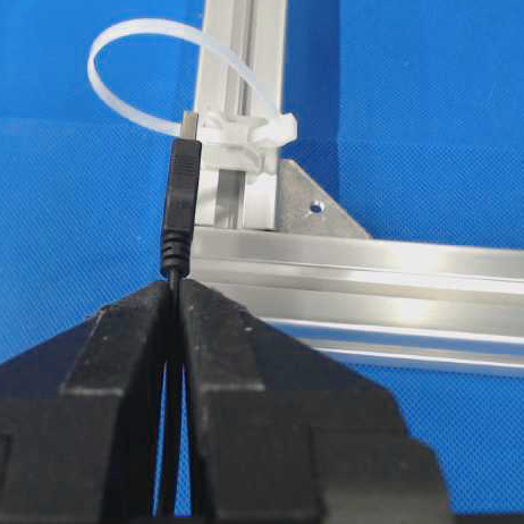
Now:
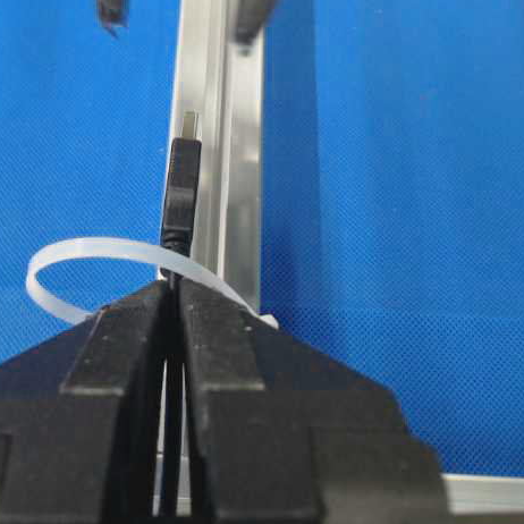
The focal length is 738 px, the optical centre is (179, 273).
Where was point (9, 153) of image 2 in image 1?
[68, 20]
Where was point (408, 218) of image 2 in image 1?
[418, 72]
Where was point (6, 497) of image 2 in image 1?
on the gripper
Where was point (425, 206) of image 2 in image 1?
[434, 63]
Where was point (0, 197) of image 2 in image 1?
[60, 54]
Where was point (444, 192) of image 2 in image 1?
[451, 52]
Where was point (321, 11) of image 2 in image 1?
out of view
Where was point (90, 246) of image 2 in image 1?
[144, 23]
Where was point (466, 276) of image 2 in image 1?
[468, 118]
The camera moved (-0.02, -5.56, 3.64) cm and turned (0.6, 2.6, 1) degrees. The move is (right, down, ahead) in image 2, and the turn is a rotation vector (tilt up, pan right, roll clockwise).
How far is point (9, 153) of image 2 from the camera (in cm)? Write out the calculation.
Match in image 1: (68, 20)
Lens distortion: small
Corrected for the turn = (68, 20) rotated by (-0.6, -2.6, -1) degrees = (30, 29)
Shift in y = 29 - 153 = -124 px
Pixels from centre = 29 - 273 = -244 px
Depth = (focal length × move down - pixels from centre × move ahead) / shift = (738 × (-5.56) - (-244) × 3.64) / (-124) = (-4103.28 - (-888.16)) / (-124) = -3215.12 / (-124) = 25.9 cm
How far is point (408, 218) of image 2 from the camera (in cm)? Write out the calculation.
Match in image 1: (418, 72)
Lens distortion: small
Corrected for the turn = (418, 72) rotated by (-0.6, -2.6, -1) degrees = (378, 79)
Shift in y = 79 - 218 = -139 px
Pixels from centre = 79 - 273 = -194 px
Depth = (focal length × move down - pixels from centre × move ahead) / shift = (738 × (-5.56) - (-194) × 3.64) / (-139) = (-4103.28 - (-706.16)) / (-139) = -3397.12 / (-139) = 24.4 cm
